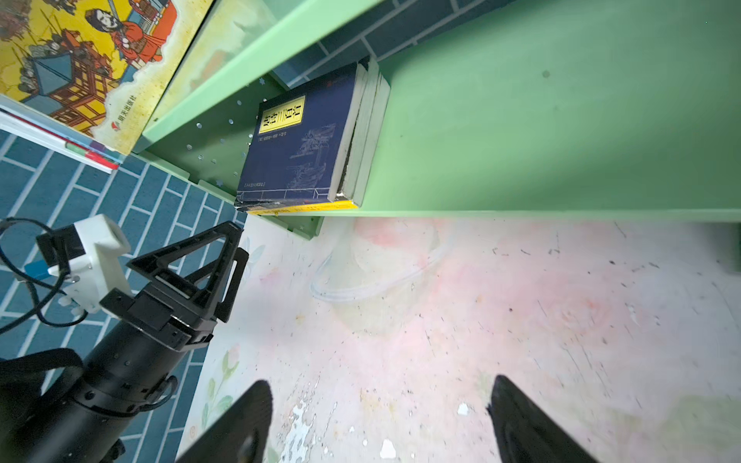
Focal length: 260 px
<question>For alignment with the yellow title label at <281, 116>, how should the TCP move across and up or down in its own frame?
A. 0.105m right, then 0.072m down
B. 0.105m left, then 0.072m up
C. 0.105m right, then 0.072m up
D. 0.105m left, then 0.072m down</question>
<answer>B</answer>
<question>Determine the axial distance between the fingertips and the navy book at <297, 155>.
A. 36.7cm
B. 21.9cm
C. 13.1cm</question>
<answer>B</answer>
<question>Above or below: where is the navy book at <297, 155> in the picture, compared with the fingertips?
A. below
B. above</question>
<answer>B</answer>
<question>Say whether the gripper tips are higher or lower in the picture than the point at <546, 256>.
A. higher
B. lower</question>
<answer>B</answer>
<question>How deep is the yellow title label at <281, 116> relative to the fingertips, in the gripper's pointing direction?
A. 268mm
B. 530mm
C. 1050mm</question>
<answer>A</answer>
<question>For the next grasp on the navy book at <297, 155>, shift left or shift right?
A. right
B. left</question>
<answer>B</answer>
